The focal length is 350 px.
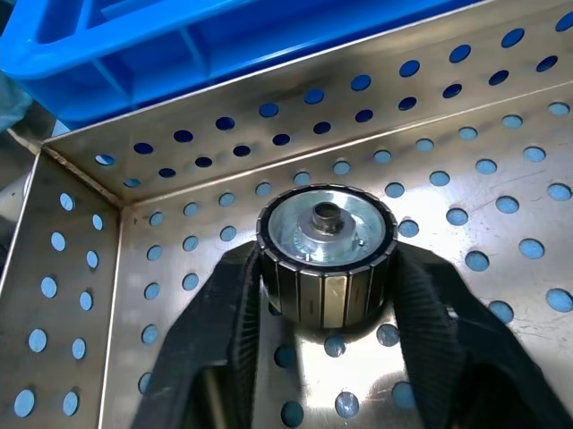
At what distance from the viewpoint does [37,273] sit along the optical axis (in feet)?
0.331

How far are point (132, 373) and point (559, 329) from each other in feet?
0.401

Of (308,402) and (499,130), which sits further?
(499,130)

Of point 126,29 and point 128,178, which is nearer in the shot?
point 126,29

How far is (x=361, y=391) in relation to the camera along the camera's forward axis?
9.2 centimetres

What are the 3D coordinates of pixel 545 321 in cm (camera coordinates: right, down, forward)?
(6.9, 2.8, 9.1)

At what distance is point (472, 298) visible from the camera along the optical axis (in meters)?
0.067

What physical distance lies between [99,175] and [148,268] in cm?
3.9

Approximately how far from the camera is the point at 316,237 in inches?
3.44

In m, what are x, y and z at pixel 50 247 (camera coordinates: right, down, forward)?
(-0.071, 0.010, 0.108)

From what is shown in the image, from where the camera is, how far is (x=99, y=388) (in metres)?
0.110

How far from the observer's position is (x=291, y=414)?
9.4 centimetres

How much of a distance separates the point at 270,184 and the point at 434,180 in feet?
0.189

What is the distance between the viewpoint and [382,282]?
0.282 ft

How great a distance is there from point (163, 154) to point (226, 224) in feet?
0.109

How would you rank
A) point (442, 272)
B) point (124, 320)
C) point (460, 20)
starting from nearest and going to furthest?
point (442, 272) → point (460, 20) → point (124, 320)

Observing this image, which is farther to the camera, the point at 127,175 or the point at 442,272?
the point at 127,175

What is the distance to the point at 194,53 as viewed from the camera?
102 mm

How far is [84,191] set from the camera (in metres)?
0.128

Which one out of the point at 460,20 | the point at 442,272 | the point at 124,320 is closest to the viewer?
the point at 442,272

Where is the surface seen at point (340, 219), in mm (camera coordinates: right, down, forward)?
(15, 1, 89)

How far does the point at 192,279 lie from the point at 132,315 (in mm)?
24
